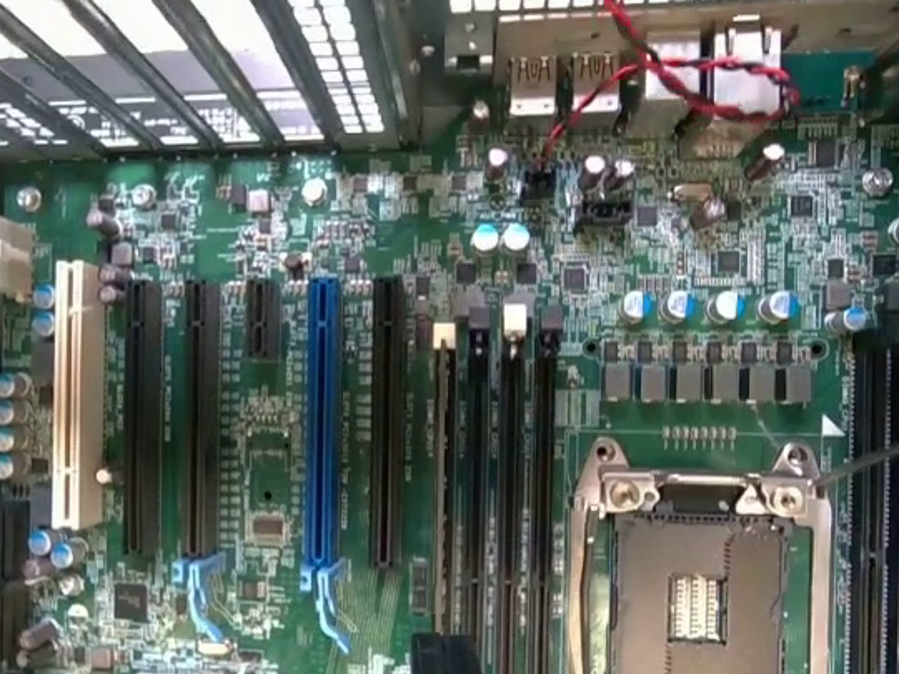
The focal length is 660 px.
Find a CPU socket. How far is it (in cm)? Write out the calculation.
Pixel: (700, 608)
Endpoints: (566, 591), (831, 598)
Apparent size = √((831 − 566)² + (598 − 591)²) = 265 px
True size ≈ 7.9 cm
Depth = focal length × true size / apparent size = 660 × 7.9 / 265 = 19.7 cm
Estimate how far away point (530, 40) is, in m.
0.181
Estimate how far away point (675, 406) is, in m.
0.202
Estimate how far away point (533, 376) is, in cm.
20.5
